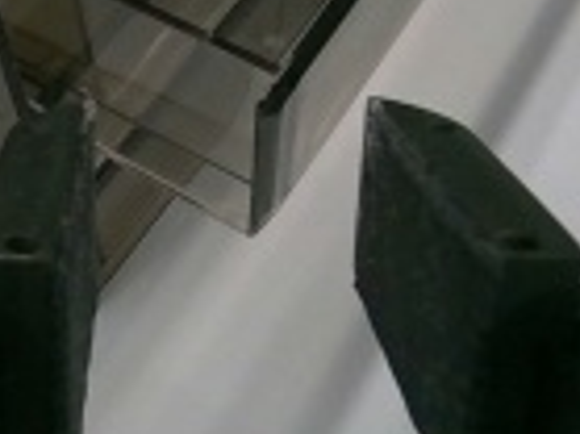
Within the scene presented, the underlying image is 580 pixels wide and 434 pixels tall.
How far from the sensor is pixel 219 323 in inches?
7.72

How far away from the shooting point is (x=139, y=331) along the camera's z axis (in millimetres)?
194

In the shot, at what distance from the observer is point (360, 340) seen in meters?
0.197

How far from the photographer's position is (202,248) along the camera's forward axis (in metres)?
0.203

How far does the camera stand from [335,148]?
0.217 m

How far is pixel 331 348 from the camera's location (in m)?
0.196

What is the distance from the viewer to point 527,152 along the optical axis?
22.1cm

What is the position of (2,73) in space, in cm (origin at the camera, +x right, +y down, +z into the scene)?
(-3.8, -1.9, 11.4)

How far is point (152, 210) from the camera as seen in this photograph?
0.661 ft

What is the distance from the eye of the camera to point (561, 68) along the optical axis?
23.2cm
